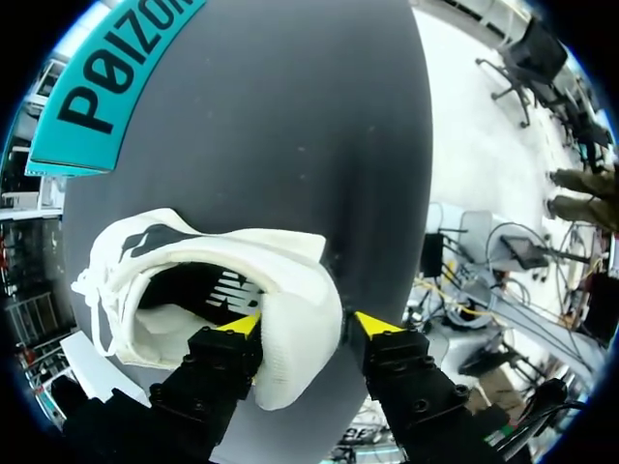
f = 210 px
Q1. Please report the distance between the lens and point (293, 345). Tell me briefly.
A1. It's roughly 0.078 m from the lens.

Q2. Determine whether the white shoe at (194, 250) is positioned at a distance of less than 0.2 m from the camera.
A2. Yes.

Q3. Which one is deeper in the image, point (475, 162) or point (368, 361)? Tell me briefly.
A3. I'd go with point (475, 162).

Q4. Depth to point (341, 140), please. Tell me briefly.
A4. Somewhere near 0.162 m.

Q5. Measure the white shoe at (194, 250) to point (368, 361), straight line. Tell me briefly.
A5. That's roughly 0.096 m.

